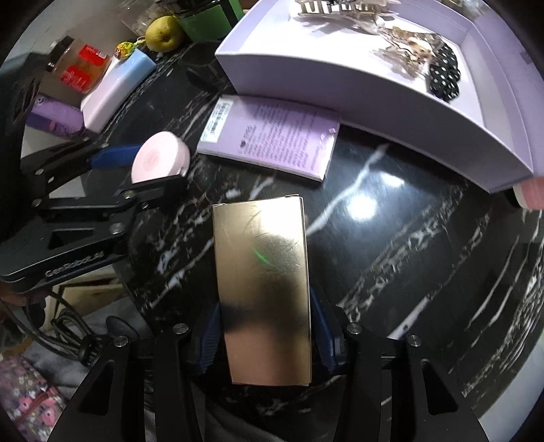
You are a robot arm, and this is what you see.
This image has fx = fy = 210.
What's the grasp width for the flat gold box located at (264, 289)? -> 44 millimetres
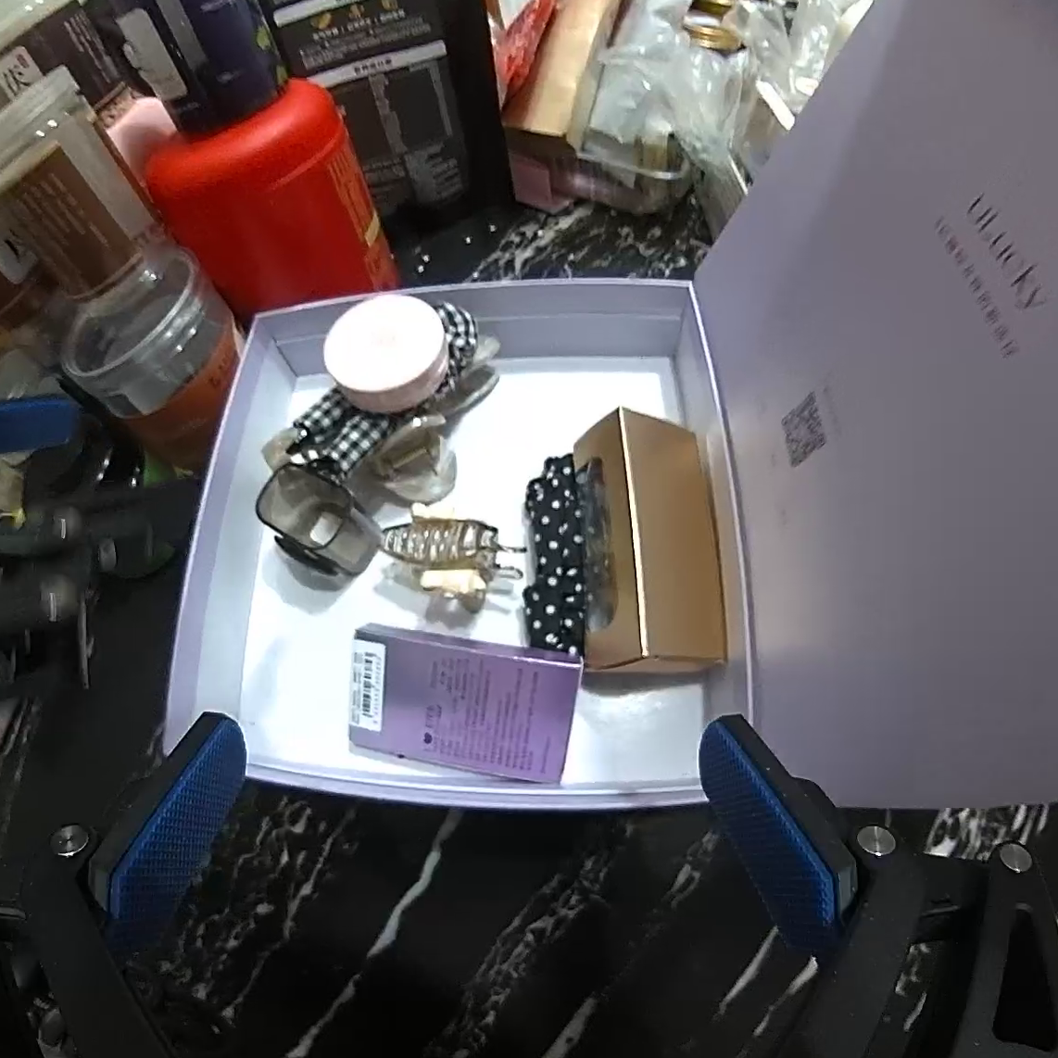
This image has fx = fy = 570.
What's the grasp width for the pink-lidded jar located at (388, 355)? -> 50 millimetres
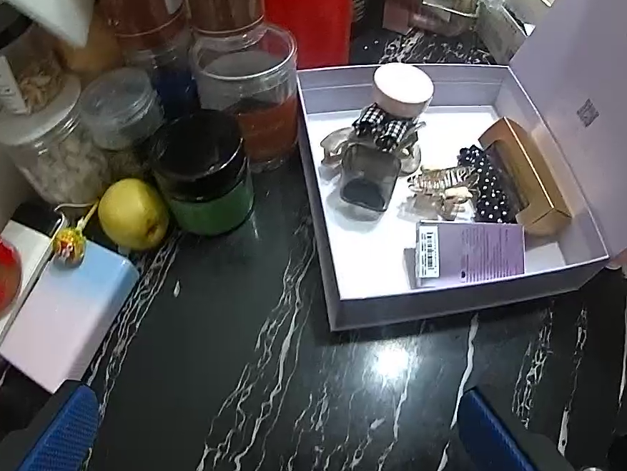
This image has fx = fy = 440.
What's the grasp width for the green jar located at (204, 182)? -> 70 millimetres
